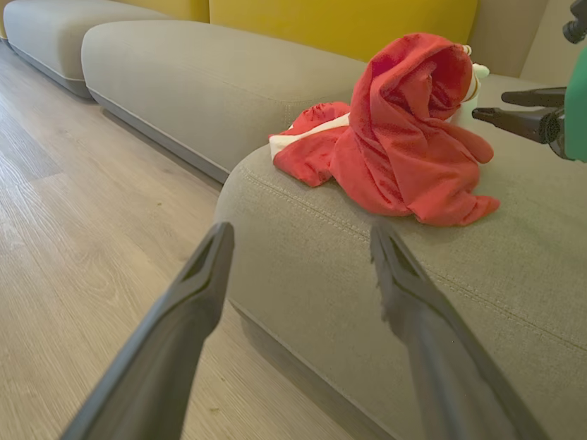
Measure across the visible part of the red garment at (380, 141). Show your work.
Physical size ~ 21.9 cm
Edge pixels: (276, 165), (455, 125)
Apparent size = sqrt((455 - 276)**2 + (165 - 125)**2) = 183 px
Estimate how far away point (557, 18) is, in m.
1.146
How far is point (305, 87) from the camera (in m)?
0.799
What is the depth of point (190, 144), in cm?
98.4
